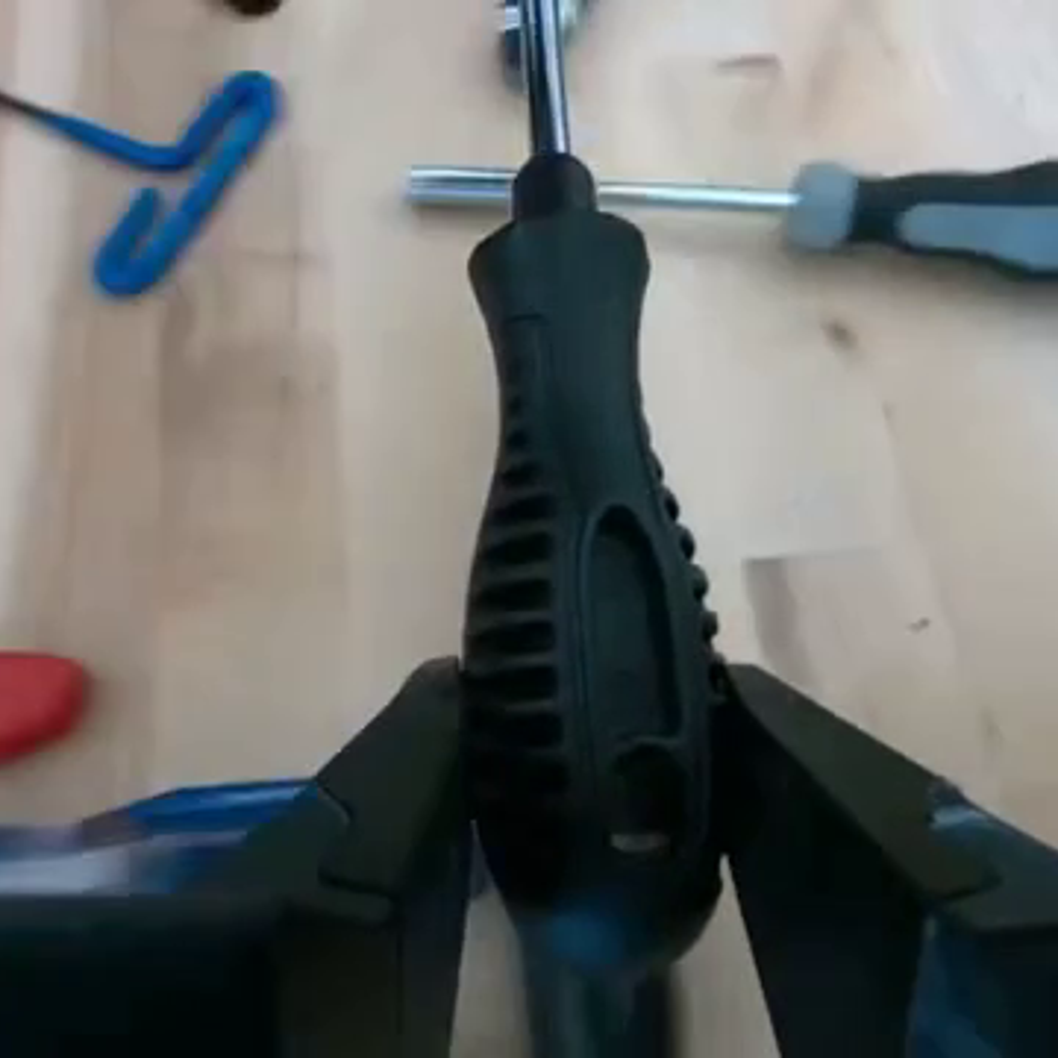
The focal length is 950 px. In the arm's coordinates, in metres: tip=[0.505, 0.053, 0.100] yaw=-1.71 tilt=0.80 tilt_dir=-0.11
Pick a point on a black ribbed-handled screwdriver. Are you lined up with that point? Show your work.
Black ribbed-handled screwdriver: at (586, 659)
Going straight down, the gripper lands at: (602, 691)
Offset right in the image ≈ -0.004 m
Offset up in the image ≈ -0.004 m
Image right, in the arm's axes = (cos(yaw), sin(yaw)) = (cos(-1.71), sin(-1.71)) = (-0.139, -0.990)
Image up, in the arm's axes = (-sin(yaw), cos(yaw)) = (0.990, -0.139)
Move = offset right × image right + offset up × image up = -0.004 × (-0.139, -0.990) + (-0.004) × (0.990, -0.139) = (-0.003, 0.005) m
Target = tip + move = (0.505, 0.053) + (-0.003, 0.005) = (0.502, 0.058) m
Distance to move = √((-0.003)² + 0.005²) = 0.006 m
Lined up (within 0.02 m)? 0.006 < 0.02, so yes
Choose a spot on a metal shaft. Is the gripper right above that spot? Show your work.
Metal shaft: at (553, 133)
Going straight down, the gripper lands at: (602, 691)
Offset right in the image ≈ -0.005 m
Offset up in the image ≈ 0.067 m
Image right, in the arm's axes = (cos(yaw), sin(yaw)) = (cos(-1.71), sin(-1.71)) = (-0.139, -0.990)
Image up, in the arm's axes = (-sin(yaw), cos(yaw)) = (0.990, -0.139)
Move = offset right × image right + offset up × image up = -0.005 × (-0.139, -0.990) + 0.067 × (0.990, -0.139) = (0.067, -0.004) m
Target = tip + move = (0.505, 0.053) + (0.067, -0.004) = (0.572, 0.049) m
Distance to move = √(0.067² + (-0.004)²) = 0.067 m
Lined up (within 0.02 m)? 0.067 ≥ 0.02, so no
